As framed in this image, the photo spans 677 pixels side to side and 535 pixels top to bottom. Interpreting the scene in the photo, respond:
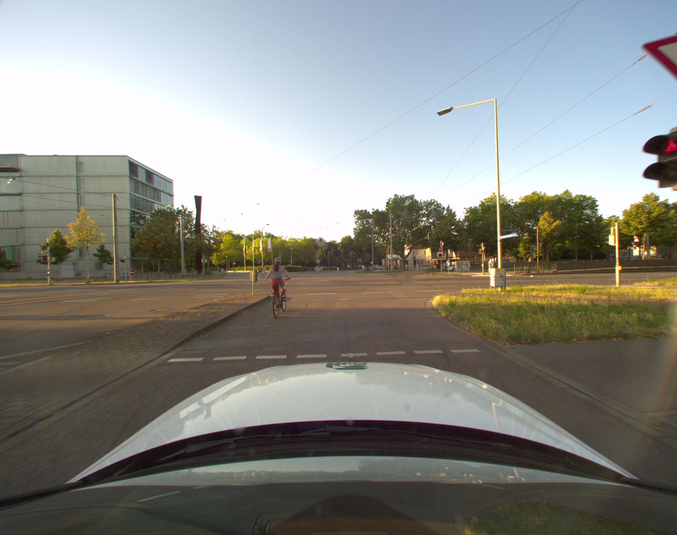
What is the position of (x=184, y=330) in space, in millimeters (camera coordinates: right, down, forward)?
(-3482, 1407, 5569)

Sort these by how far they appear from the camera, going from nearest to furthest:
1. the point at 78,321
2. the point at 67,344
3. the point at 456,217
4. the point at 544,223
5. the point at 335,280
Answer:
the point at 67,344, the point at 78,321, the point at 335,280, the point at 544,223, the point at 456,217

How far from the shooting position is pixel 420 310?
28.0 feet

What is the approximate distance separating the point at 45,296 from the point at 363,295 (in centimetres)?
1793

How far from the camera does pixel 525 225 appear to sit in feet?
179

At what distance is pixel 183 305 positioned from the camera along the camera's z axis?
34.2 feet

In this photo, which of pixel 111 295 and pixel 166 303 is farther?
pixel 111 295

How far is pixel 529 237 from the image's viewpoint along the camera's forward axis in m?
62.1

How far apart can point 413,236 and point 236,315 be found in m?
50.3

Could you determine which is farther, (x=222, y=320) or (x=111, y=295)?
(x=111, y=295)

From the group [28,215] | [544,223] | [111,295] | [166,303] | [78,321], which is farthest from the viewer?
[28,215]

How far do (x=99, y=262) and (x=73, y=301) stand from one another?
58785 millimetres

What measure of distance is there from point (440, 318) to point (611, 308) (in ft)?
13.8

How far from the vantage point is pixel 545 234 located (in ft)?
120

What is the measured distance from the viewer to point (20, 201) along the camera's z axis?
178 ft

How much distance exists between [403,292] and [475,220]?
5073 cm

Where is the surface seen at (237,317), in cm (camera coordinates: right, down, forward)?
(-311, 150, 744)

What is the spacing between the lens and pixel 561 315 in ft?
21.8

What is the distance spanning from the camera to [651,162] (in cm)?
276

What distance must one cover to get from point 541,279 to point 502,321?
17.1 meters

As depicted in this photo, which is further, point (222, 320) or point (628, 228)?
point (628, 228)

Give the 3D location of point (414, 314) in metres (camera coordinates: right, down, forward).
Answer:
(2.18, 1.48, 7.77)

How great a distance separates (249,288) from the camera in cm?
1685
